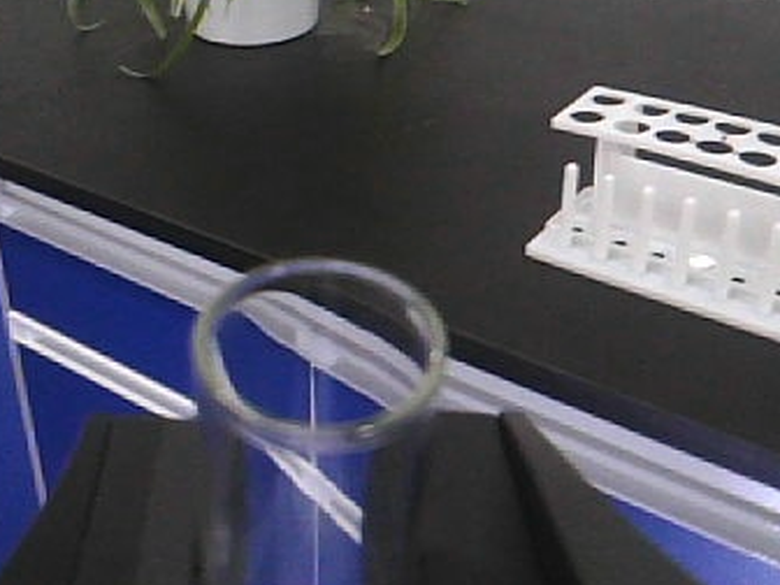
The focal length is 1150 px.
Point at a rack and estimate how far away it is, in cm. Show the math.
Pixel: (709, 210)
Endpoints: (694, 312), (746, 117)
Apparent size = sqrt((746 - 694)**2 + (312 - 117)**2) = 202 px
True size ~ 13.5 cm
Depth = focal length * true size / apparent size = 1150 * 13.5 / 202 = 76.9 cm
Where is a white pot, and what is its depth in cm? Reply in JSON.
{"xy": [277, 5], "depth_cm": 115.3}
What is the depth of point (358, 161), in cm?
94.6
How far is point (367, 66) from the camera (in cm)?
111.9
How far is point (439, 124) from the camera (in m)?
1.002
